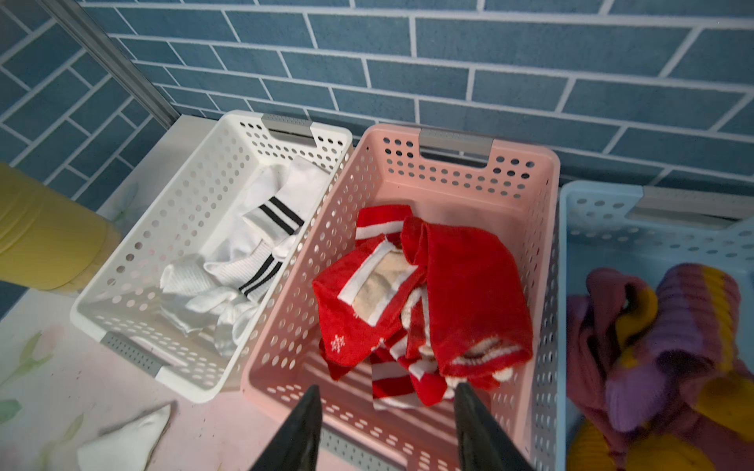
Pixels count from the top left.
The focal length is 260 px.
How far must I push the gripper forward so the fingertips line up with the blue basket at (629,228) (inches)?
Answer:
7.2
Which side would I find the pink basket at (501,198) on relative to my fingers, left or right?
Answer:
right
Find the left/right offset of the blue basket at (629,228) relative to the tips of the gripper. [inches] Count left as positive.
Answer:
-9.8
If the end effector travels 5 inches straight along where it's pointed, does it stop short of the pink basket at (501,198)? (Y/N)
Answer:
Y.
